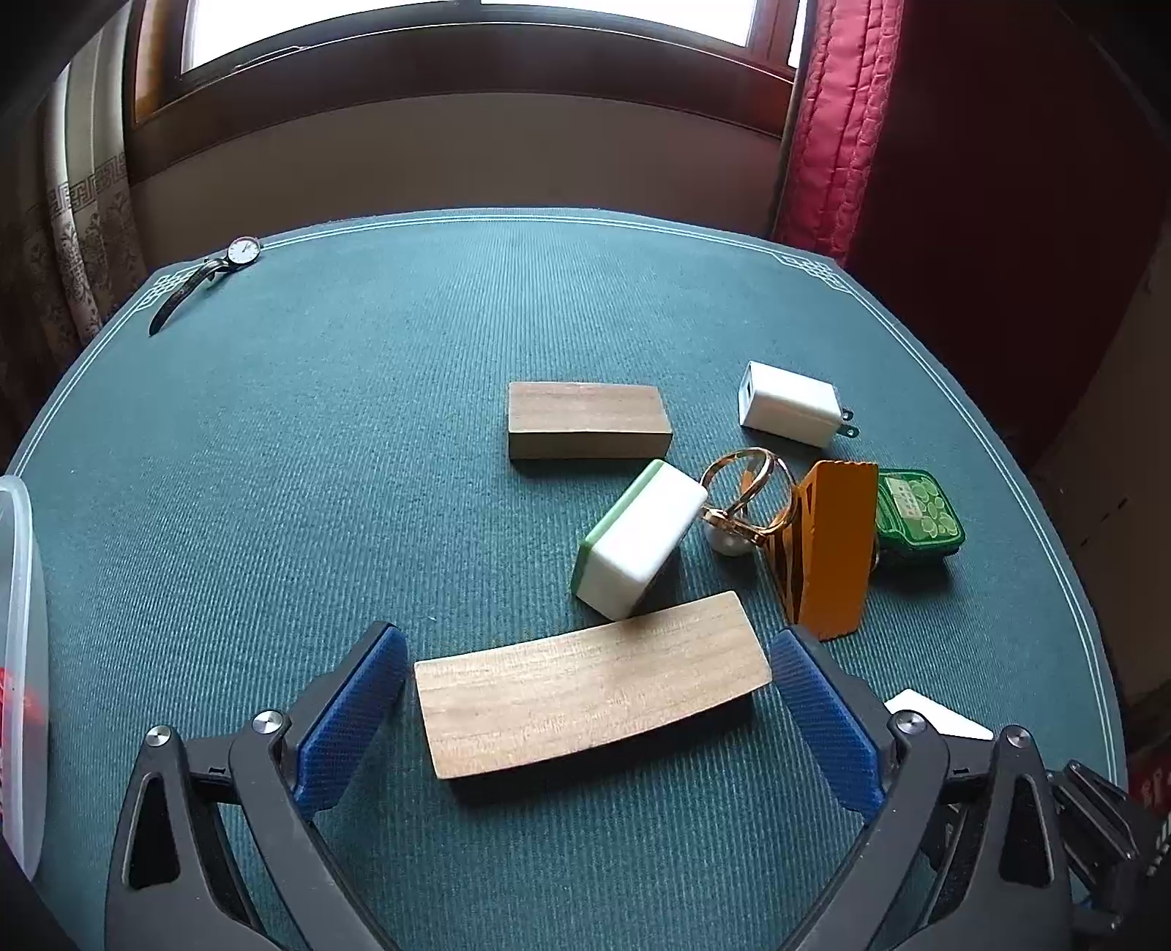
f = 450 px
How long is the white block seen at 636,536 at its longest point? Spell it out.
Answer:
Four centimetres
Not the length, the width: how wide is the white block seen at 636,536? Spell it out.
Answer:
Two centimetres
